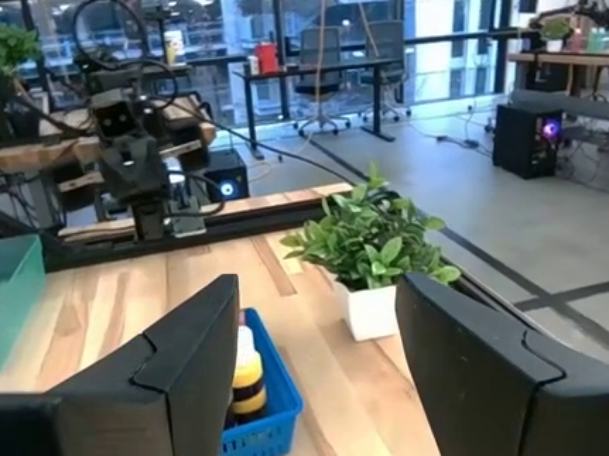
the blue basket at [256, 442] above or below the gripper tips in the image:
below
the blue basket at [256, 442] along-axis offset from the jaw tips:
17.2 cm
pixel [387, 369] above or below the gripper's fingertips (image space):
below
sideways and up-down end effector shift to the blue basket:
left by 3.3 cm / down by 22.4 cm
